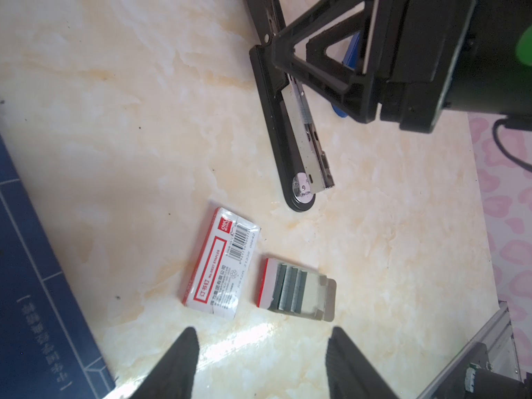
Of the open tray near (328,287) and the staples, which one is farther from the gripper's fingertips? the open tray
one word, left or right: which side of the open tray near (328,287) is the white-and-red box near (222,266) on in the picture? left
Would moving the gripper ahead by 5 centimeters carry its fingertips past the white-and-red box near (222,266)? no
